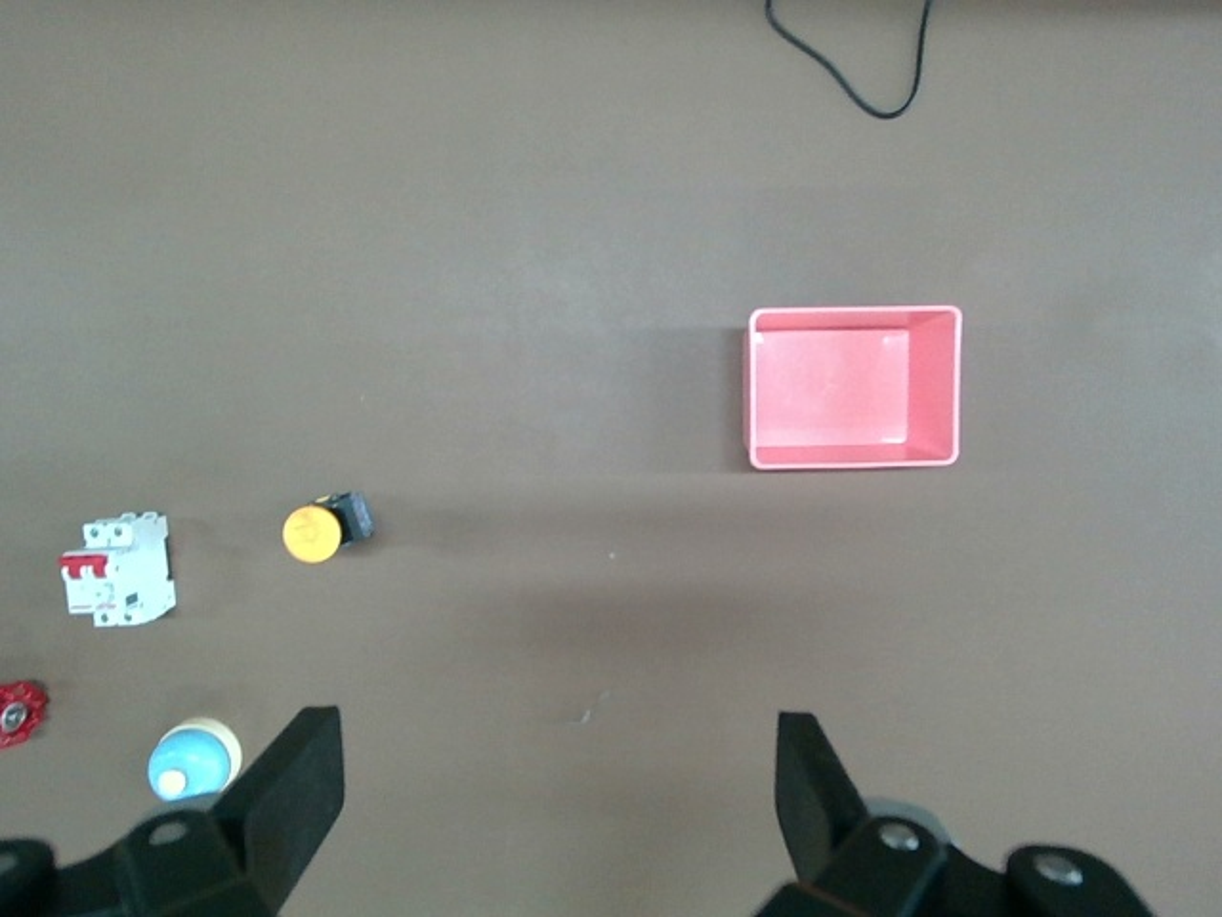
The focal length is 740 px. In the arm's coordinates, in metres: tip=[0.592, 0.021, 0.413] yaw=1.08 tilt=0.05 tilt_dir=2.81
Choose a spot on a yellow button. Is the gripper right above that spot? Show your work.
Yellow button: pixel (312, 530)
Where the gripper would land: (601, 503)
Error right in the picture ≈ -0.188 m
Error up in the picture ≈ -0.004 m
Picture right, in the arm's axes = (cos(yaw), sin(yaw)) = (cos(1.08), sin(1.08)) = (0.471, 0.882)
Picture up, in the arm's axes = (-sin(yaw), cos(yaw)) = (-0.882, 0.471)
Move = error right * picture right + error up * picture up = -0.188 * (0.471, 0.882) + (-0.004) * (-0.882, 0.471) = (-0.085, -0.168) m
New position = tip + move = (0.592, 0.021) + (-0.085, -0.168) = (0.507, -0.147) m
Length of the move = sqrt((-0.085)^2 + (-0.168)^2) = 0.188 m
Lined up (within 0.02 m)? 0.188 >= 0.02, so no
